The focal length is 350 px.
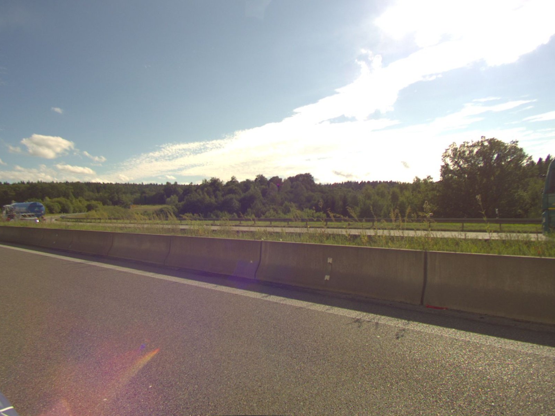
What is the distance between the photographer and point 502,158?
2201 inches

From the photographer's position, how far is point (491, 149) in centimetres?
5612

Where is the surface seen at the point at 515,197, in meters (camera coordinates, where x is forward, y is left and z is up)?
(56.66, -36.79, 1.64)

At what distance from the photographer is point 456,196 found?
185 feet

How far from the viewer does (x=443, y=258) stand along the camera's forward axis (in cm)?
564

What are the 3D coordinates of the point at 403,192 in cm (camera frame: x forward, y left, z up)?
(6689, -2353, 274)

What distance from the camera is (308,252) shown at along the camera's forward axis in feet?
23.3

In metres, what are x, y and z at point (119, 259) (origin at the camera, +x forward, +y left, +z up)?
(11.28, 5.31, -1.69)

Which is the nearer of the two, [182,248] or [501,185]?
[182,248]

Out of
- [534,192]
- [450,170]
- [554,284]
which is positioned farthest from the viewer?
[534,192]

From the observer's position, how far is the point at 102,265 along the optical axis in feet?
32.3

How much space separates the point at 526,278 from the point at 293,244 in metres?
3.85

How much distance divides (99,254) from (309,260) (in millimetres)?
8781

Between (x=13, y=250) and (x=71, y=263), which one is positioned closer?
(x=71, y=263)

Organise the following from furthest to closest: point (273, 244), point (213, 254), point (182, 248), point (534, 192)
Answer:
point (534, 192)
point (182, 248)
point (213, 254)
point (273, 244)

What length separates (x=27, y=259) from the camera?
11575 millimetres

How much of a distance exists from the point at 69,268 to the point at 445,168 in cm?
6452

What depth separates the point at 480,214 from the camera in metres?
59.3

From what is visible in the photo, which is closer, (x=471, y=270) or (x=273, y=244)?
(x=471, y=270)

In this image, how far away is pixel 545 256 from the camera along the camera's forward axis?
5366 mm

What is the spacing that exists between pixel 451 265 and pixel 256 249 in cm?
393

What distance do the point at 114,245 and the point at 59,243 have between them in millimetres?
4868

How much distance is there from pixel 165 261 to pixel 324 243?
195 inches
